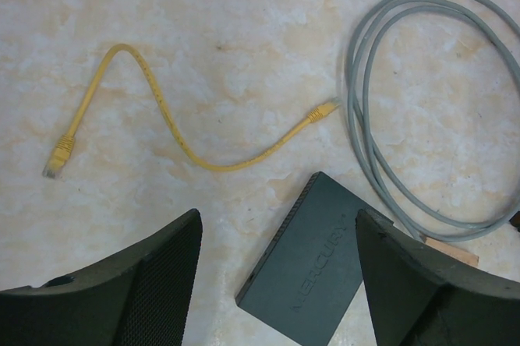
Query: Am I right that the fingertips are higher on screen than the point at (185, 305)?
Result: yes
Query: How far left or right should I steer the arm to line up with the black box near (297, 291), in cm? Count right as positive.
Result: 1.8
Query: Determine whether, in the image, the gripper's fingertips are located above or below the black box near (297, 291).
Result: above
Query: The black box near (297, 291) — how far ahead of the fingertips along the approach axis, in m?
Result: 0.046
